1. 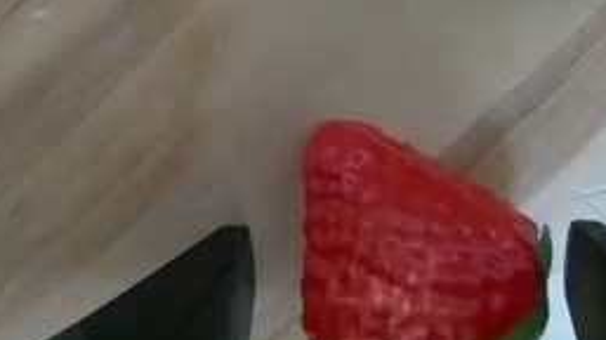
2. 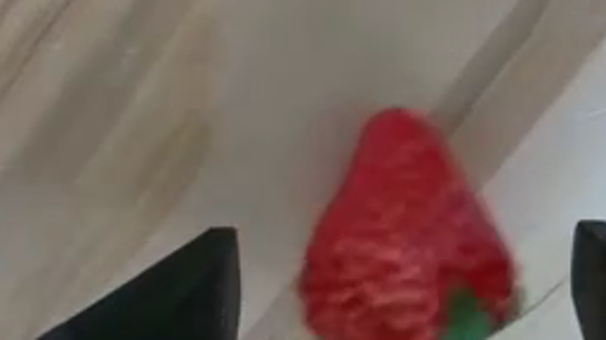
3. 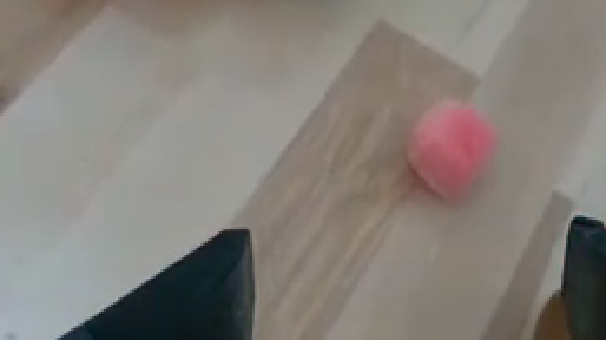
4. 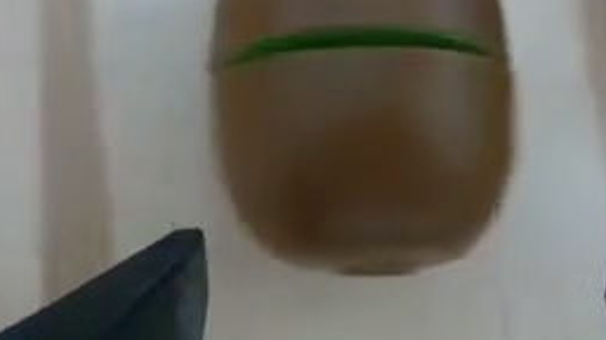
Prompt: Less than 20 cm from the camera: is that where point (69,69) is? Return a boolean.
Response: true

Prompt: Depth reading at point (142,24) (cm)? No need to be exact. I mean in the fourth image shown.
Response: 15 cm

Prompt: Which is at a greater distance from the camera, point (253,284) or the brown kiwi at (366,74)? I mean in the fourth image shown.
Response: point (253,284)

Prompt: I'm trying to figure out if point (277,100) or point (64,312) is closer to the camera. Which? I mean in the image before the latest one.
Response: point (64,312)

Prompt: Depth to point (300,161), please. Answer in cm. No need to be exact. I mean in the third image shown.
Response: 27 cm

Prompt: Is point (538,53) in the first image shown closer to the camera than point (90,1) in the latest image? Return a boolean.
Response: true

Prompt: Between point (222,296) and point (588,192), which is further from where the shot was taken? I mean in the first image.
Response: point (588,192)

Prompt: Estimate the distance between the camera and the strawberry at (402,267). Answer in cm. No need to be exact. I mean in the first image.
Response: 9 cm

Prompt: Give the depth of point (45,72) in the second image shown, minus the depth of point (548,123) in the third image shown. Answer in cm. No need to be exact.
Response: -18 cm

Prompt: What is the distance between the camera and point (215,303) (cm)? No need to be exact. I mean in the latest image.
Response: 14 cm

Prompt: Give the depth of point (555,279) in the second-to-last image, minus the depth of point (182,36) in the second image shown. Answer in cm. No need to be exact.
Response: 16 cm

